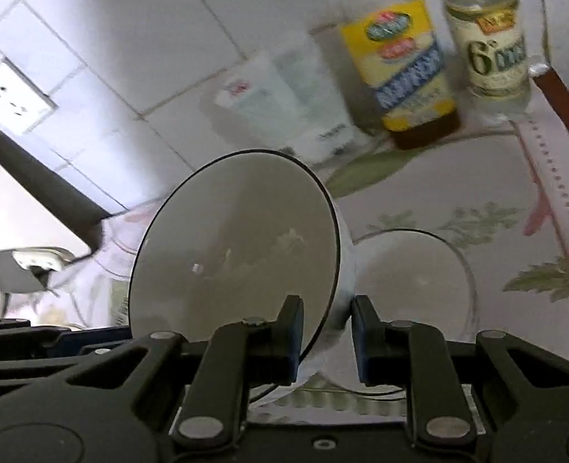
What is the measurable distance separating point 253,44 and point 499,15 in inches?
8.95

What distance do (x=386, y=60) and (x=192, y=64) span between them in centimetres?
19.7

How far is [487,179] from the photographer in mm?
343

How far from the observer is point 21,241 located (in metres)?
0.59

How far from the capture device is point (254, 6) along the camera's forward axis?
33.9 cm

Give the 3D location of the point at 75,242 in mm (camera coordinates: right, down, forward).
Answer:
(-312, 19, 569)

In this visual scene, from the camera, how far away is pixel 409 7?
278mm

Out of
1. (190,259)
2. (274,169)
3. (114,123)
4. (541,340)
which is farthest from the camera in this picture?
(114,123)

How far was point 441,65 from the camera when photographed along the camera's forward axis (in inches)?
12.72

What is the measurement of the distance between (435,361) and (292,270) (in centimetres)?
10.0

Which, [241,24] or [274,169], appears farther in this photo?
[241,24]

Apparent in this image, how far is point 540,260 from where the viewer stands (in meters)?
0.29

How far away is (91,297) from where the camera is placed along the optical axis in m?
0.55

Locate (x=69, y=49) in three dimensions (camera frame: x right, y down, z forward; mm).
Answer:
(-231, -185, 368)

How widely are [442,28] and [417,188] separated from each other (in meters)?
0.16

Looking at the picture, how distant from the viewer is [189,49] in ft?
1.24

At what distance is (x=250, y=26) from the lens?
0.36 metres

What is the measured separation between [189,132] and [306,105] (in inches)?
6.27

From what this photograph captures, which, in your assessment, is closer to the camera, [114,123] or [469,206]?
[469,206]

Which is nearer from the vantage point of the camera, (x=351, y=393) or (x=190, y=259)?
(x=190, y=259)

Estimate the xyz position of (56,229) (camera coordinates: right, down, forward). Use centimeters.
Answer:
(-33.7, 0.1, 55.1)

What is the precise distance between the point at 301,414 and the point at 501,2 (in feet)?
1.22

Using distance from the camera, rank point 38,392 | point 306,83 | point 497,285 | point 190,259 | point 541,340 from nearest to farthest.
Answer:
point 38,392
point 190,259
point 541,340
point 497,285
point 306,83
